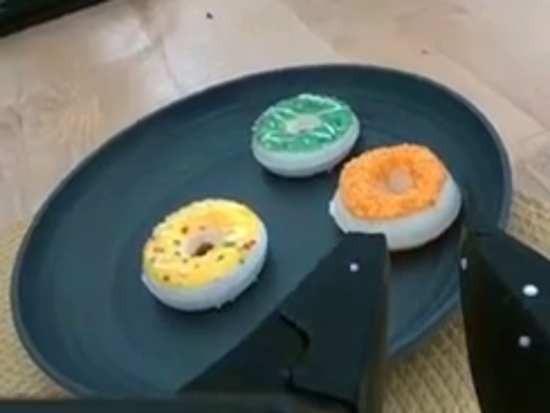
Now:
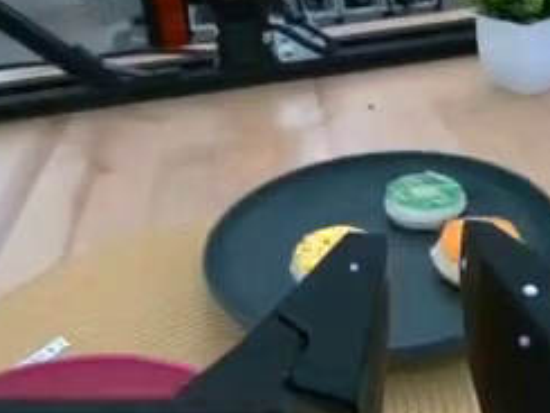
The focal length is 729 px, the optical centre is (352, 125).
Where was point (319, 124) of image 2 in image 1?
[150, 52]
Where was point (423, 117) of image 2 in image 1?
[276, 19]
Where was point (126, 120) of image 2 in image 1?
out of view
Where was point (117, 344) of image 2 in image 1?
out of view
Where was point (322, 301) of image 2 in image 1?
on the gripper
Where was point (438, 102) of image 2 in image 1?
out of view
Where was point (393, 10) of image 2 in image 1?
out of view
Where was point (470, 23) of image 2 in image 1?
out of view
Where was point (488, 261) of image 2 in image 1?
on the gripper
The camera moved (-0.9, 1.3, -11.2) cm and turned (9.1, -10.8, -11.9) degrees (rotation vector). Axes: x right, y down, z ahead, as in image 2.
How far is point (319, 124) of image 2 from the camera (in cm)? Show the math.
In image 1: (150, 52)
Lens distortion: small
Corrected for the turn = (150, 52) rotated by (-9.1, 10.8, 11.9) degrees = (299, 143)
Shift in x = 299 - 319 = -20 px
Pixels from centre = 299 - 352 = -53 px
Depth = (focal length * move right - pixels from centre * move ahead) / shift = (729 * (-0.9) - (-53) * (-11.2)) / (-20) = (-656.1 - 593.6) / (-20) = -1249.7 / (-20) = 62.5 cm
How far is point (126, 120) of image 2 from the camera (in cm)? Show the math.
In image 1: out of view, so can't triangulate
Estimated depth ≈ 65.8 cm
